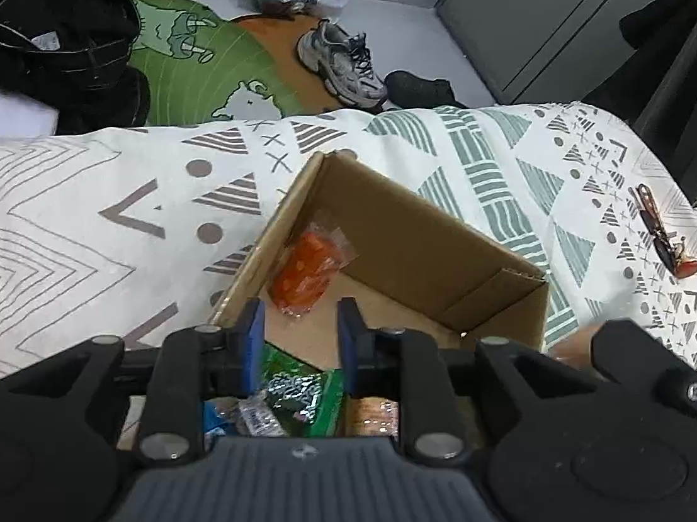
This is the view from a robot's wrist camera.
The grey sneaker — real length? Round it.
23 centimetres
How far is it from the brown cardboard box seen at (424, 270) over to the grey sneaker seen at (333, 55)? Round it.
86 centimetres
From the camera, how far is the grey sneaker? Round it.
105 centimetres
